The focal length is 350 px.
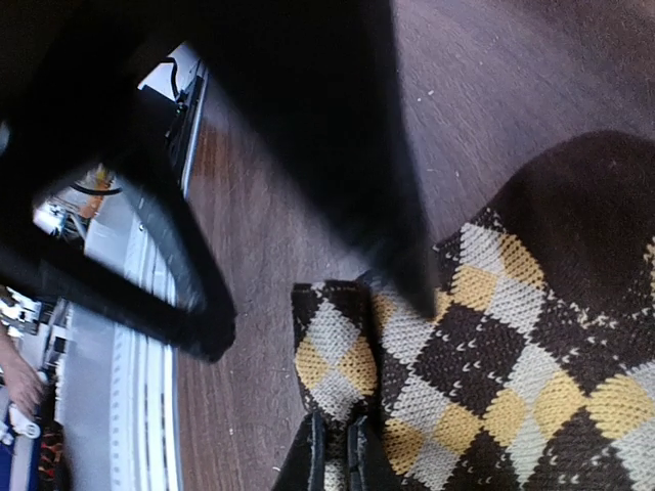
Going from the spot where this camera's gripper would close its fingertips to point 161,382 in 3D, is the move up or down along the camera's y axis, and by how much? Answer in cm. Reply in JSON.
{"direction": "down", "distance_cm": 3.5}

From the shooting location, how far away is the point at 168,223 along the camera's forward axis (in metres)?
0.08

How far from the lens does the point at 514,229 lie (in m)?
0.08

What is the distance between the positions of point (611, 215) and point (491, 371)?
48 millimetres

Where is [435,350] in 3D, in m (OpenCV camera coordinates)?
(0.027, 0.028, 0.085)

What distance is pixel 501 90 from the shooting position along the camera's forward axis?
0.350 feet

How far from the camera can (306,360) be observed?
92 mm

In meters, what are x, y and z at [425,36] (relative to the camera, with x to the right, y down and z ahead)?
(0.045, -0.101, 0.144)

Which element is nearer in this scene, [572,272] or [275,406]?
[572,272]

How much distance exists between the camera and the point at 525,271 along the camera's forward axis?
0.258 feet

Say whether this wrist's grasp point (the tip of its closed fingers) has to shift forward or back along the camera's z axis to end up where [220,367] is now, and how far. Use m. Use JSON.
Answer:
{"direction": "forward", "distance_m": 0.065}

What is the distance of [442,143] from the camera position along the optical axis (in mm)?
117

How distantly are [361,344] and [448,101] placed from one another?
95mm

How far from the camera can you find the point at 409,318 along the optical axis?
93mm

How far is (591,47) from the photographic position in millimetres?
85

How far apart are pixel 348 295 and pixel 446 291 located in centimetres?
2.8

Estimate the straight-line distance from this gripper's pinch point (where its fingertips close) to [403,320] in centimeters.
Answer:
3.8

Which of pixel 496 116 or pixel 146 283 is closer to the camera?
pixel 496 116

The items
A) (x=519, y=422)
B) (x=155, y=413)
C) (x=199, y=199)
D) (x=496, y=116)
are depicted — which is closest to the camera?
(x=519, y=422)

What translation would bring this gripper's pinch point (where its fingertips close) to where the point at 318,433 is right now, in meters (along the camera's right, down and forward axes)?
(-0.005, -0.006, -0.012)

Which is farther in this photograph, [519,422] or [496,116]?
[496,116]

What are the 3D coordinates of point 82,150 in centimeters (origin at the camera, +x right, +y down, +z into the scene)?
(-5.7, -2.1, 6.2)

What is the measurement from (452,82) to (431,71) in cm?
1.5

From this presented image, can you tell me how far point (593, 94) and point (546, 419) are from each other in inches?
3.80

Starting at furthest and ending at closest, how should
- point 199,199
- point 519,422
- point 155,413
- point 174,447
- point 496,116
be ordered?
point 199,199 > point 155,413 > point 174,447 > point 496,116 > point 519,422

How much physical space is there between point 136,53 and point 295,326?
8.4cm

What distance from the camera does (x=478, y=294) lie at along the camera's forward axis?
0.282 ft
